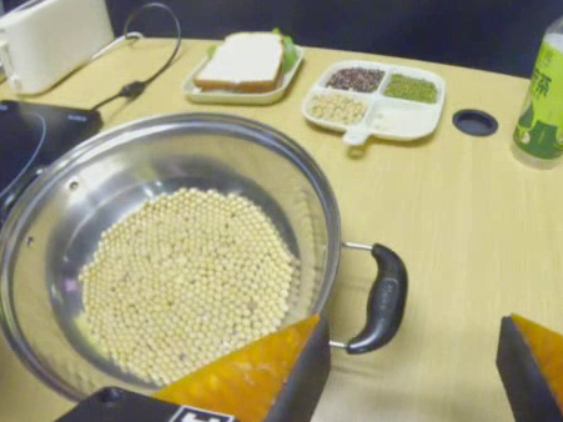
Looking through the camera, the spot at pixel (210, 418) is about 8 cm away.
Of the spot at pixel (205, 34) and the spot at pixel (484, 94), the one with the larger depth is the spot at pixel (205, 34).
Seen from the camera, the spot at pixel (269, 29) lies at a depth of 70 cm.
